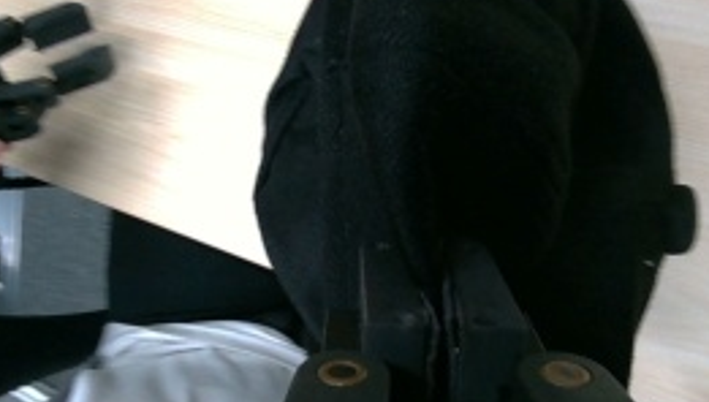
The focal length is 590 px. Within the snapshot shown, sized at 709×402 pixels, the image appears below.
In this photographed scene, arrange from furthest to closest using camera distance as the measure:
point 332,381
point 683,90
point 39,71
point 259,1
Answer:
point 39,71, point 259,1, point 683,90, point 332,381

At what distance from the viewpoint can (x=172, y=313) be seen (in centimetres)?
52.8

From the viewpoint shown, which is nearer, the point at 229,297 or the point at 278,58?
the point at 278,58

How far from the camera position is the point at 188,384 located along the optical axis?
42.3cm

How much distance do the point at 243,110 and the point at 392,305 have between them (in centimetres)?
32.8

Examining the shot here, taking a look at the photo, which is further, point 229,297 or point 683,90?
point 229,297

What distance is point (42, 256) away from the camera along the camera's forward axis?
141.4cm

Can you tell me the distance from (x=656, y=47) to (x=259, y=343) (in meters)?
0.359

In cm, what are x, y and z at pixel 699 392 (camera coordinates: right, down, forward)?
(18.4, 10.2, 30.3)

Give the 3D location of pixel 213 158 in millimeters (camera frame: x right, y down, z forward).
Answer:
(-96, -28, 408)

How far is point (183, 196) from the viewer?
424mm

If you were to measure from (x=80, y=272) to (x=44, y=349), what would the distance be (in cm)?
88.8

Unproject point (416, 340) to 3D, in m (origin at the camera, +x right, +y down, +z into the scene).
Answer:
(0.008, 0.019, 0.078)

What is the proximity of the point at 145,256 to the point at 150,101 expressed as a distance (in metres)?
0.170

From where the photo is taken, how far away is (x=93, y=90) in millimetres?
441

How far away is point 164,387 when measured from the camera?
419 millimetres

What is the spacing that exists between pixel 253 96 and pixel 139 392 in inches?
8.79

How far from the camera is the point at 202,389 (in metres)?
0.419

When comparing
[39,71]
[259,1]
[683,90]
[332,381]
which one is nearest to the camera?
[332,381]

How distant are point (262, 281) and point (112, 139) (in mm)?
171

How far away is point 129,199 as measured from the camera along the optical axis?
1.458ft

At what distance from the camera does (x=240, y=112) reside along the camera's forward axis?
0.394m

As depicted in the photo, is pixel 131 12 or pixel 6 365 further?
pixel 6 365
